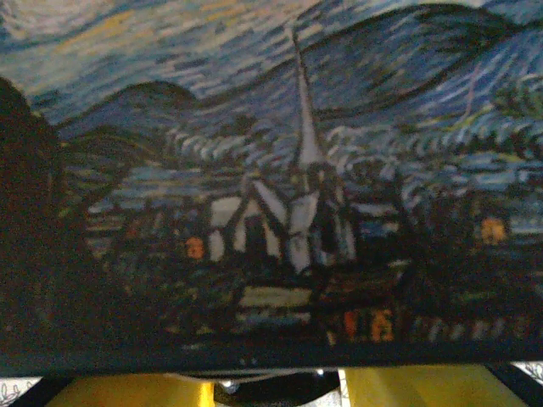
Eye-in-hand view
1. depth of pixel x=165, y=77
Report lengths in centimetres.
6.2 centimeters.
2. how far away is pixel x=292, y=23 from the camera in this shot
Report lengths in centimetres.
6.4 centimeters.
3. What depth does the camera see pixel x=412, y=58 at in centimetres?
6.4 centimeters.
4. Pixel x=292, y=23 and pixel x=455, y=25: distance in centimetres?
3.2 centimeters.
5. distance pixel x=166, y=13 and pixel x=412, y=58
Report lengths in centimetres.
4.8 centimeters.
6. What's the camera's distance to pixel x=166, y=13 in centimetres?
6.3 centimeters.
